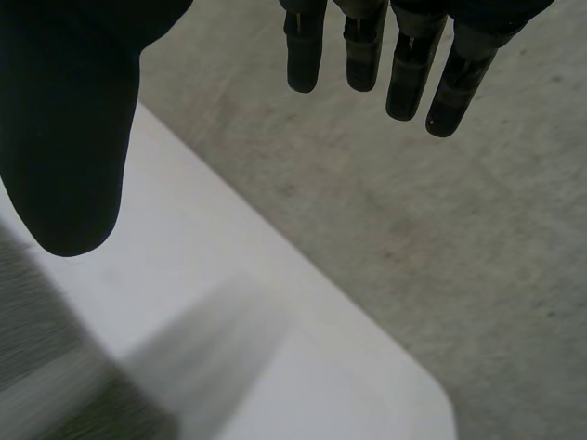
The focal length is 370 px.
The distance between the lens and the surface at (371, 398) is 49.8cm.
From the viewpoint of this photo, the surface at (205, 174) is 64.3cm away.
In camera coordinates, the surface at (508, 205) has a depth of 53.4cm.
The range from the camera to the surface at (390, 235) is 60.1cm.
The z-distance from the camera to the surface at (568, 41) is 47.3cm.
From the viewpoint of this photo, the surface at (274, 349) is 44.9cm away.
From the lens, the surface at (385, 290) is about 62.2cm away.
